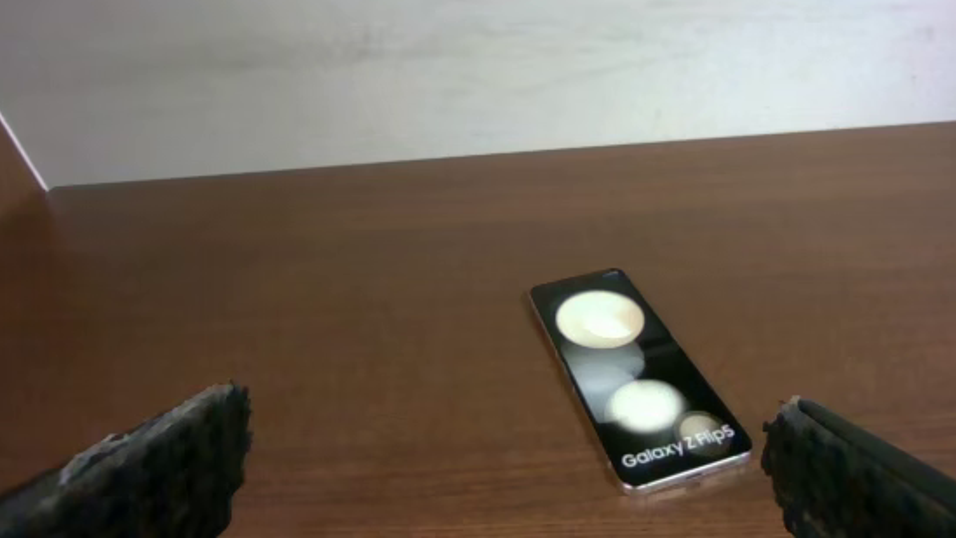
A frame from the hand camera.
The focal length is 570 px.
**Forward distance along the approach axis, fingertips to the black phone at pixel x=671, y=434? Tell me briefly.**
13.8 centimetres or so.

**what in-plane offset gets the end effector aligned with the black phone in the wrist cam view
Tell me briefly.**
Jog 7.7 centimetres to the right and 14.6 centimetres down.

